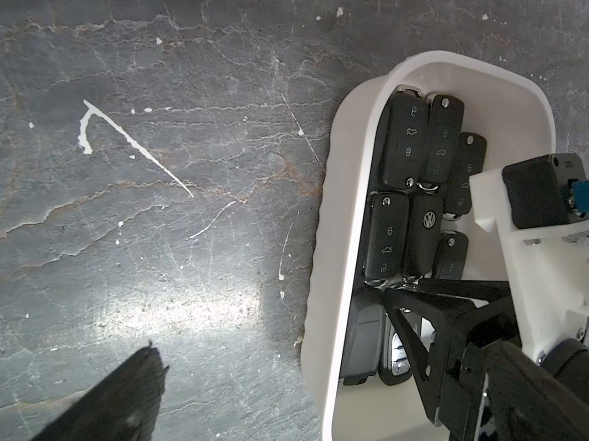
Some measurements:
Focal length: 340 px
How far ahead along the tool axis is the car key located at (391,204) from the TCP? A rough figure will do.

6 in

If the gripper were to line up with the fob located at (471,148), would it shift left or right?

right

Left or right: which way must the jaws travel to line up with the car key located at (391,204)?

right

How far forward, along the gripper's axis, is the fob located at (471,148) from the tips of the jaws? A rough figure will do.

7 in

